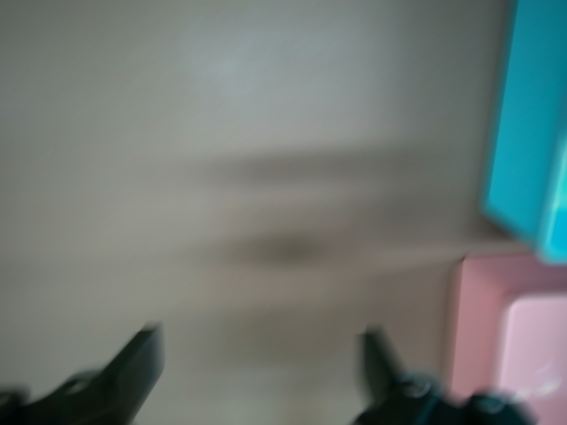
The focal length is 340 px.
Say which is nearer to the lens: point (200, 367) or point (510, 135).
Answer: point (510, 135)
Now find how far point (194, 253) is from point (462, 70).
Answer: roughly 31.9 cm
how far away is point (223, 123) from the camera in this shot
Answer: roughly 32.7 cm
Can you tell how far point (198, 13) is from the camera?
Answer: roughly 29.9 cm
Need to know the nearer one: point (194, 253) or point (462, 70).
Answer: point (462, 70)
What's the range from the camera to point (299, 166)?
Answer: roughly 33.9 cm
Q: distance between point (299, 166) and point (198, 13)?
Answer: roughly 16.2 cm
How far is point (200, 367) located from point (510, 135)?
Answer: roughly 41.0 cm
